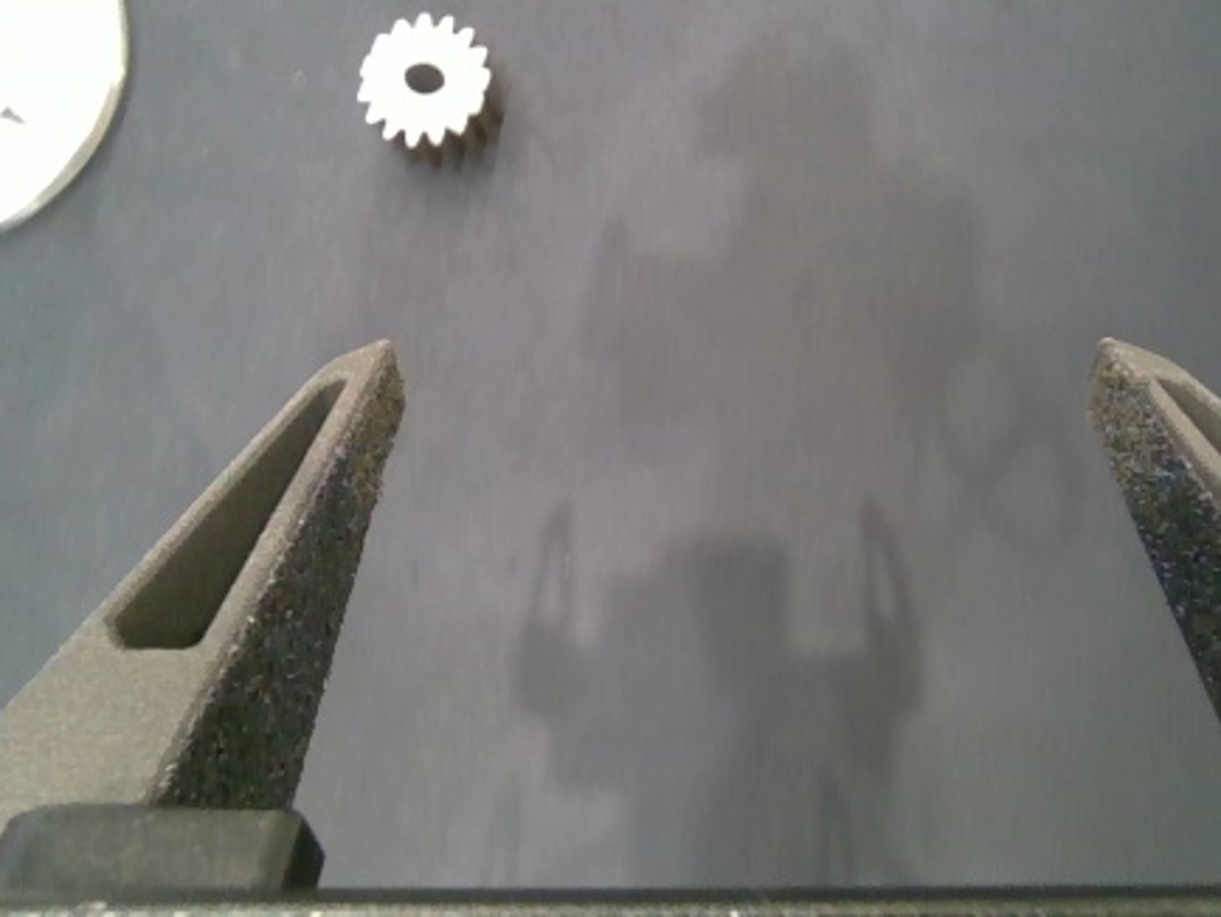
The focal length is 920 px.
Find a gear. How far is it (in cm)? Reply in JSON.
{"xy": [426, 74], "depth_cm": 30.4}
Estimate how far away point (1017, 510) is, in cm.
29.9
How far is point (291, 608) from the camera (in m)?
0.09
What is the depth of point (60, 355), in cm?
31.5
